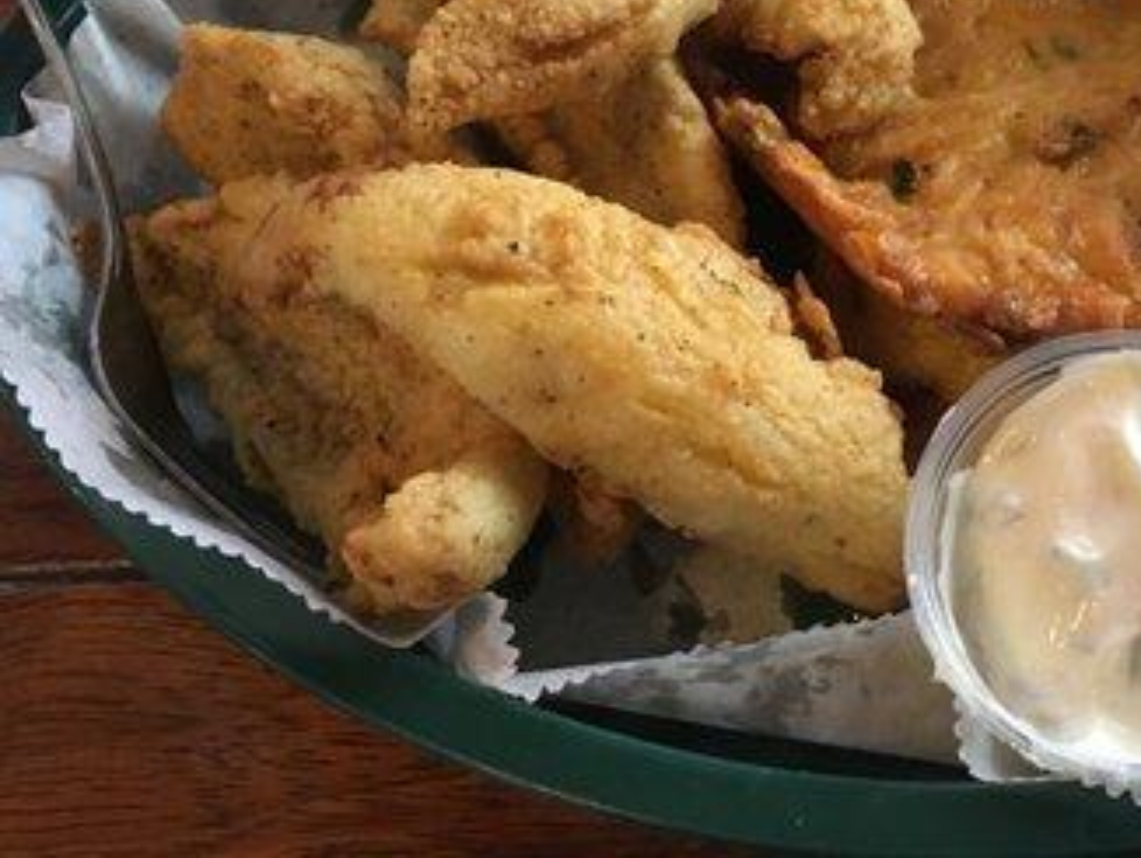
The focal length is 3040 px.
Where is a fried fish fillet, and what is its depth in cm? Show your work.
Pixel: (617, 358)
Endpoints: (295, 190), (897, 513)
Size in pixels = sqrt((897 - 295)^2 + (513 - 190)^2) = 683 px
Actual size ≈ 9.9 cm
Depth = focal length * actual size / size in pixels = 3040 * 9.9 / 683 = 44.1 cm
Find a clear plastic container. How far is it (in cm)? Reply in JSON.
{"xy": [939, 530], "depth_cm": 44.2}
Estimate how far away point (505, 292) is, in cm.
43.8
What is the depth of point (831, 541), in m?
0.446
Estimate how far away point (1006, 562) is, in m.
0.436
